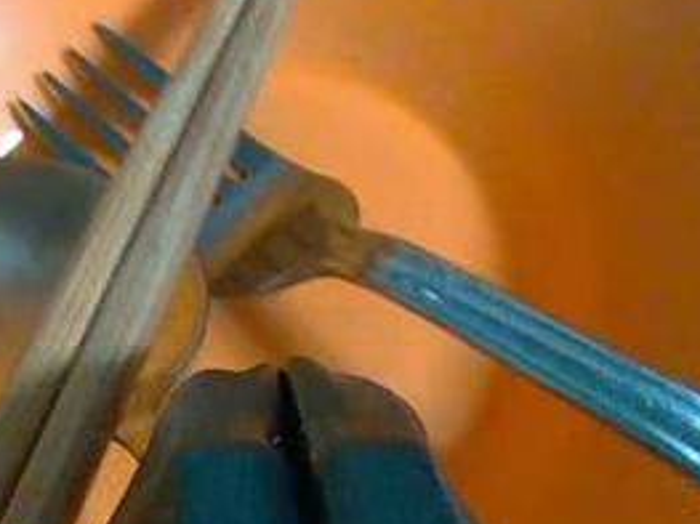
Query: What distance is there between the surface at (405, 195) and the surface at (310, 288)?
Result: Straight line: 0.021 metres.
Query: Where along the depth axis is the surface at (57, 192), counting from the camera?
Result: That's 0.160 metres.
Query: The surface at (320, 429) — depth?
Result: Depth: 0.080 metres.
